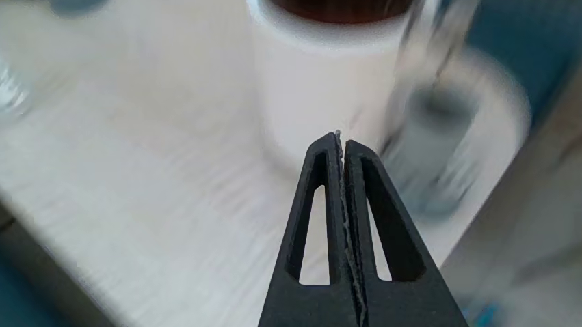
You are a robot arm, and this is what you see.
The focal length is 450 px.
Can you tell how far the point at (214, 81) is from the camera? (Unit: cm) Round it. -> 82 centimeters or so.
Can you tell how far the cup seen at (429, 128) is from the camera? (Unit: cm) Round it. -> 50 centimeters or so.
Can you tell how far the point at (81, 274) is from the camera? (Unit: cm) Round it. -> 57 centimeters or so.
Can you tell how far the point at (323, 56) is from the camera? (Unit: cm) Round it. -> 45 centimeters or so.
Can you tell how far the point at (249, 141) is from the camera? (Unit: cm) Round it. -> 72 centimeters or so.
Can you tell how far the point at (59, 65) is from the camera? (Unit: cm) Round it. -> 86 centimeters or so.
